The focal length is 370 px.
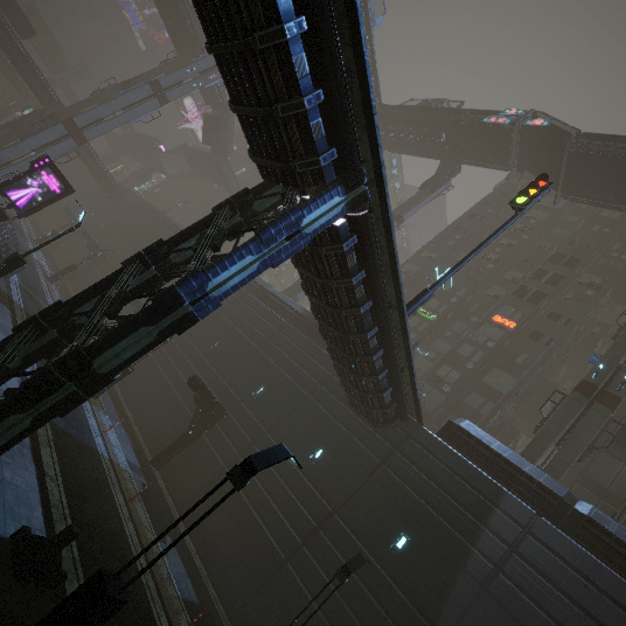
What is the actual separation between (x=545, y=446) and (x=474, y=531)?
857cm

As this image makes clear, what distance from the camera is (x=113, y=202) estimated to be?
57.1 metres

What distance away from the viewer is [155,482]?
19.3 meters

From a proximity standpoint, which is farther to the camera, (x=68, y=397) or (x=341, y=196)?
(x=341, y=196)

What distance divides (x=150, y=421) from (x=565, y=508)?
75.3 feet

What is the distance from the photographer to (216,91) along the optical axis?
53321mm

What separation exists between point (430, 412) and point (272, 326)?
1443 cm

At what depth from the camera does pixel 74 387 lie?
818 centimetres

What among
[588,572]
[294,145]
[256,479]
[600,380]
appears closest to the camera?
[294,145]

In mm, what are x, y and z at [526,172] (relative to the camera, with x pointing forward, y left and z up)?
(38250, -21721, 14258)

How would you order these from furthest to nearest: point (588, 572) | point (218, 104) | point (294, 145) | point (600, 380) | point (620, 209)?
point (218, 104), point (620, 209), point (600, 380), point (588, 572), point (294, 145)

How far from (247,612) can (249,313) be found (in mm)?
18693

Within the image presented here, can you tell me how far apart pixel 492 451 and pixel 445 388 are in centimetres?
1348

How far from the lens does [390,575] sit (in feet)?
48.4

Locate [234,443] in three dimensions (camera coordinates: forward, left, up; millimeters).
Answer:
(20954, 4449, -7400)

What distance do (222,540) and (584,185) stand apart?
37099 mm

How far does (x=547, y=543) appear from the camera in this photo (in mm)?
13705

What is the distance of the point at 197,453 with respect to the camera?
21186mm

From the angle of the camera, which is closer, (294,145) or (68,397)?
(68,397)

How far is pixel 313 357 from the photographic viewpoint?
23917mm

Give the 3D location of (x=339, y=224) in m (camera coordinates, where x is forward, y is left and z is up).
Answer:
(10.94, -0.77, 2.54)

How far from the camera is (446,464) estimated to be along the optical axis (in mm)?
16853

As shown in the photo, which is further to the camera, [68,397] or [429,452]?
[429,452]
